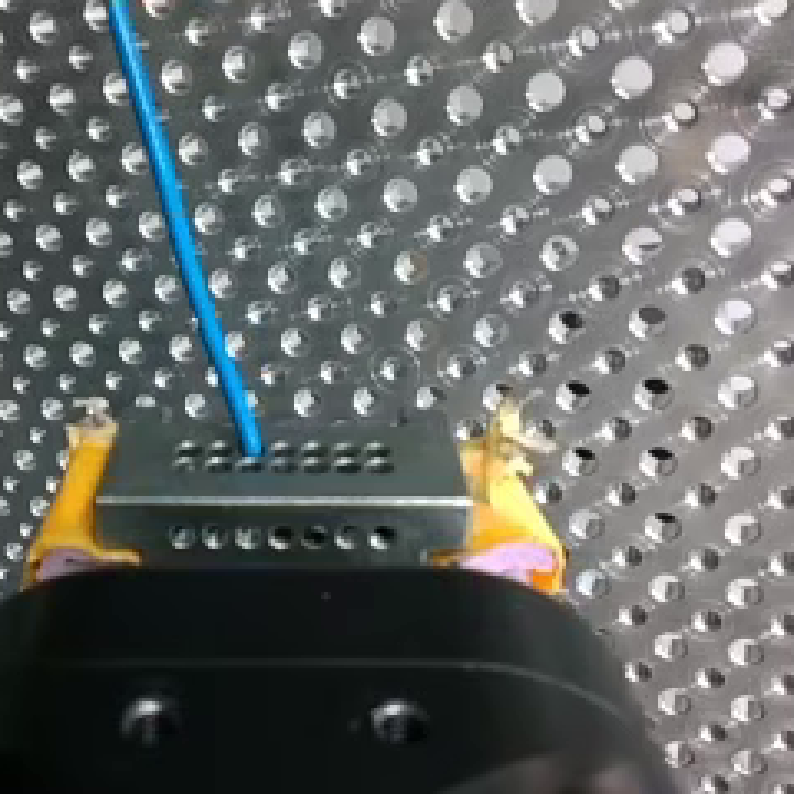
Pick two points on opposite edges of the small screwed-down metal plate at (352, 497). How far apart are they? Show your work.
True size ≈ 4.1 cm
Edges: (100, 494), (467, 490)
Apparent size = sqrt((467 - 100)^2 + (494 - 490)^2) = 367 px
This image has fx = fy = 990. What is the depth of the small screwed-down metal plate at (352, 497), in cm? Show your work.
Depth = focal length * true size / apparent size = 990 * 4.1 / 367 = 11.1 cm
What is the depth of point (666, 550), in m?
0.280
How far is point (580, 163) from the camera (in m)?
0.245
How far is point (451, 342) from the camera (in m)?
0.279
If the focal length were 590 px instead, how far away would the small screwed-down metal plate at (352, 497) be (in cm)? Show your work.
Depth = focal length * true size / apparent size = 590 * 4.1 / 367 = 6.6 cm
